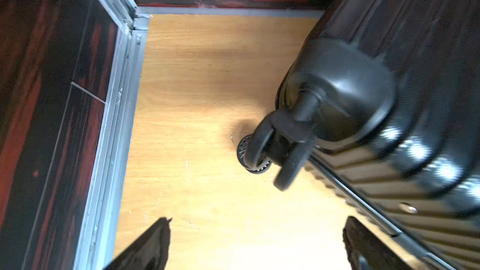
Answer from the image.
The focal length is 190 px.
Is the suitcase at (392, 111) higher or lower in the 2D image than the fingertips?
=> In the 2D image, the suitcase at (392, 111) appears higher than the fingertips.
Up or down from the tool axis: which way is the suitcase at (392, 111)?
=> It's up in the gripper's frame.
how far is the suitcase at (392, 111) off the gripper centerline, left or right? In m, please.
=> That's 0.101 m to the right.
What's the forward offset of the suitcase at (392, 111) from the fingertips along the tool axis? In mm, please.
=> Still 56 mm.
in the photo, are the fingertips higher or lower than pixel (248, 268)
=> In the photo, the fingertips appear higher than pixel (248, 268).
